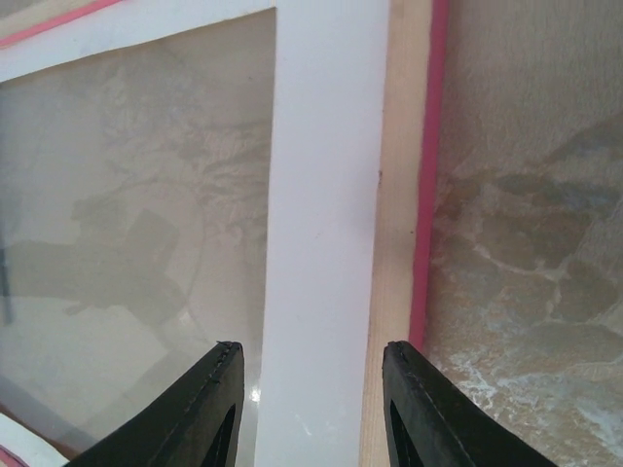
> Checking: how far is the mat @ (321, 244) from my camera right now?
It's roughly 15.9 cm from the lens.
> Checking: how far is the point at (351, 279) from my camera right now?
It's roughly 15.1 cm from the lens.
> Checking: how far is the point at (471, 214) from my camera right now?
It's roughly 12.9 cm from the lens.
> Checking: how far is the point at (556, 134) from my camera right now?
It's roughly 11.6 cm from the lens.
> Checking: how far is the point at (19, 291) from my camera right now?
It's roughly 31.1 cm from the lens.
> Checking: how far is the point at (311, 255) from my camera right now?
It's roughly 16.1 cm from the lens.
